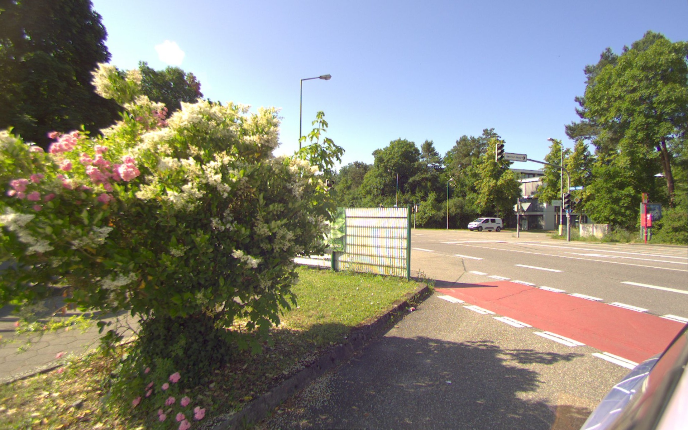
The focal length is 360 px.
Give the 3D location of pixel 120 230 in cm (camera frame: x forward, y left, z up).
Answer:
(228, 140, -12)

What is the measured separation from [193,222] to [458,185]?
6335cm

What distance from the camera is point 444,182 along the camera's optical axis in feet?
218

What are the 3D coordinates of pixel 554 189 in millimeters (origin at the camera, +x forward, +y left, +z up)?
(55019, -33189, 3275)

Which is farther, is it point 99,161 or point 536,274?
point 536,274

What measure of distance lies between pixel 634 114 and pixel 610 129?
16.5ft

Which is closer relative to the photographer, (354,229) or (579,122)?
(354,229)

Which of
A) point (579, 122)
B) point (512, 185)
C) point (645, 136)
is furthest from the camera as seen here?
point (512, 185)

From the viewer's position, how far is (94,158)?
209 cm

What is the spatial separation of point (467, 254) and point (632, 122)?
2695cm

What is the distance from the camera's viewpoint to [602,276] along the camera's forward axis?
7882 millimetres

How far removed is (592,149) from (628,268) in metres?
38.5

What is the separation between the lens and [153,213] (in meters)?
2.18

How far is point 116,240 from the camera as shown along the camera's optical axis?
210 centimetres

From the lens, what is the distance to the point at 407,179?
64.2 meters

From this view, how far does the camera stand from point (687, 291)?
6407 mm

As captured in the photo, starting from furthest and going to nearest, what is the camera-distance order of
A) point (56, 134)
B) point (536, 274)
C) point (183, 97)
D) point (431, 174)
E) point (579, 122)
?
point (431, 174)
point (579, 122)
point (536, 274)
point (183, 97)
point (56, 134)

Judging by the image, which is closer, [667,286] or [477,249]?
[667,286]

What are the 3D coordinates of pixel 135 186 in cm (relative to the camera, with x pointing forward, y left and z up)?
(235, 135, 15)

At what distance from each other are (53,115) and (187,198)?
1710cm

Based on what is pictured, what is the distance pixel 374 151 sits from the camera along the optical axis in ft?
258

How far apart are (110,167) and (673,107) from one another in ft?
124

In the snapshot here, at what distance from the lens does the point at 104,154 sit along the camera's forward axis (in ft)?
7.00
